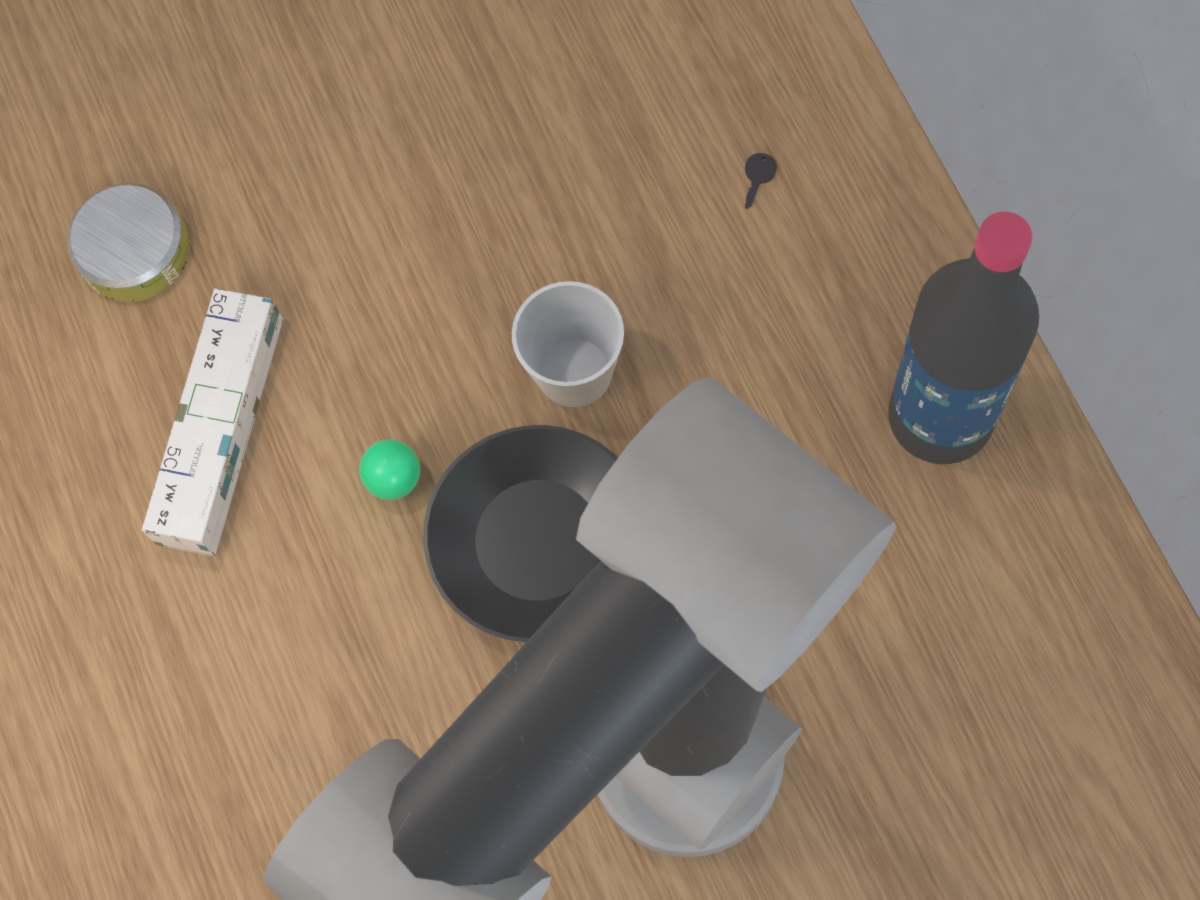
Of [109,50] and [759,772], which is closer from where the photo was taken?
[759,772]

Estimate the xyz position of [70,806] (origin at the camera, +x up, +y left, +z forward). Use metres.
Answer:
(-0.244, 0.362, 1.299)

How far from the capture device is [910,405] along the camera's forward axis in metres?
1.28

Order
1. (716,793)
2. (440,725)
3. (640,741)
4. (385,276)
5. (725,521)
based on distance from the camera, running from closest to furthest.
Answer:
(725,521), (640,741), (716,793), (440,725), (385,276)

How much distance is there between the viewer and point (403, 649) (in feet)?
4.34

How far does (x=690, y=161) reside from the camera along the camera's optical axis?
143.0 centimetres

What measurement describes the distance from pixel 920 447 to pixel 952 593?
4.08 inches

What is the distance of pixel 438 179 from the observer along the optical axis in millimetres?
1436

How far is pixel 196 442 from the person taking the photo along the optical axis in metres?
1.34

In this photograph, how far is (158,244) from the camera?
1392 mm

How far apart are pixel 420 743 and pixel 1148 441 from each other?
0.98 meters

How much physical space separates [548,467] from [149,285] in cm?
32.6

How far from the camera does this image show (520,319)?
131.8 cm

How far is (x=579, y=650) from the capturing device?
0.86m

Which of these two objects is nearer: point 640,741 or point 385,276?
point 640,741

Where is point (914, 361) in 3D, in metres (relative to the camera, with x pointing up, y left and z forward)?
(0.057, -0.202, 1.218)

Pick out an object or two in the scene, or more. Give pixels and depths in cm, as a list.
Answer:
- ball (389,469): 132.0 cm
- key (758,173): 142.0 cm

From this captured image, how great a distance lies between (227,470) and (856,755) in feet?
1.57
